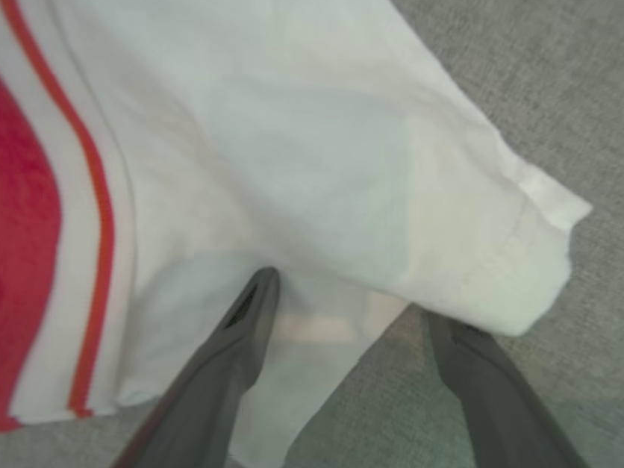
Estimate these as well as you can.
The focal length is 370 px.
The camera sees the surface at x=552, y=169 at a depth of 3.2 inches.
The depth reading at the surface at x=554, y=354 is 3.4 inches.
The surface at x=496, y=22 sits 3.1 inches from the camera.
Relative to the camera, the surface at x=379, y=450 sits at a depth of 3.6 inches.
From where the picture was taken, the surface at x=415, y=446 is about 3.6 inches away.
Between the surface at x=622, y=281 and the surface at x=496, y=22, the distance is 2.7 inches.
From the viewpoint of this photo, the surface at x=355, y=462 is 3.7 inches away.
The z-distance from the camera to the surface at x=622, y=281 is 3.3 inches.
